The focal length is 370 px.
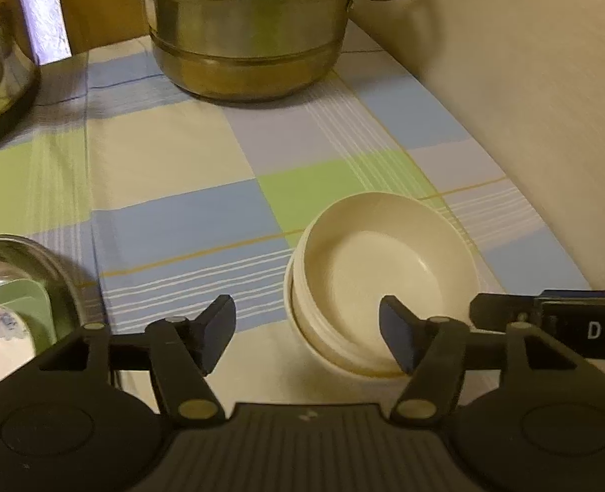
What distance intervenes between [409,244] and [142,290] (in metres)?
0.214

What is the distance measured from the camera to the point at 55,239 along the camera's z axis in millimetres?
297

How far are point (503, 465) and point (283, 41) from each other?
392mm

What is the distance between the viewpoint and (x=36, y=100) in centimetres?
39.5

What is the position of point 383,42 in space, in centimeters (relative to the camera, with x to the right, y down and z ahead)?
(13.6, -33.8, 54.9)

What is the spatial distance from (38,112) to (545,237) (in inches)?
25.71

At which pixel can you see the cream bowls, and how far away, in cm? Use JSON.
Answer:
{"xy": [383, 275], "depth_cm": 26.7}

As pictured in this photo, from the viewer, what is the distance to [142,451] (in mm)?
50

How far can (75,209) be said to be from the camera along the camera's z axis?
31.8 centimetres

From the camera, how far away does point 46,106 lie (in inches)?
15.38

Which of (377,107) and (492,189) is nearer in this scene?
(492,189)

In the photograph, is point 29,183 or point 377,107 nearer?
point 29,183

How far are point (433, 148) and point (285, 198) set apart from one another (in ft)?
0.647

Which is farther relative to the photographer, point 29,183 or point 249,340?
point 29,183

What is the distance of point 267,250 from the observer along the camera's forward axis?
12.61 inches

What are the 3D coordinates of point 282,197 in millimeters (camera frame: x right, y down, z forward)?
(-19, -46, 352)

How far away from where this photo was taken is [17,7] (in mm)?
291

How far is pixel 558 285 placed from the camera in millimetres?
330
